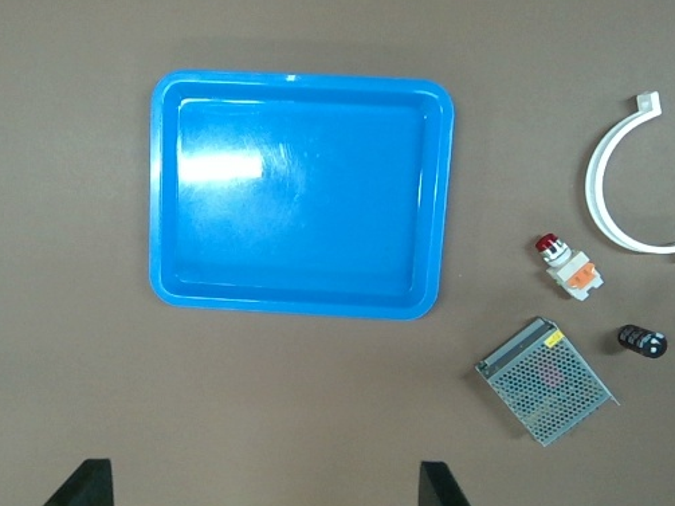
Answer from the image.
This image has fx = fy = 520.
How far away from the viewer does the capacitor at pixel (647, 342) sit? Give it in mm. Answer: It's roughly 575 mm from the lens.
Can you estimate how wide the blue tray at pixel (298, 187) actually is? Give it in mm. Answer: 334 mm or so.
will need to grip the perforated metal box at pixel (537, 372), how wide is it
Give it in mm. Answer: I'd say 123 mm.
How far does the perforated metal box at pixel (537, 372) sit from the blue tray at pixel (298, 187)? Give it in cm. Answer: About 34.9 cm apart.
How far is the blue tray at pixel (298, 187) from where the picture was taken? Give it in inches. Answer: Looks like 24.0 in.
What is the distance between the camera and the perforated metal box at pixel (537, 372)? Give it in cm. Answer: About 59.5 cm.
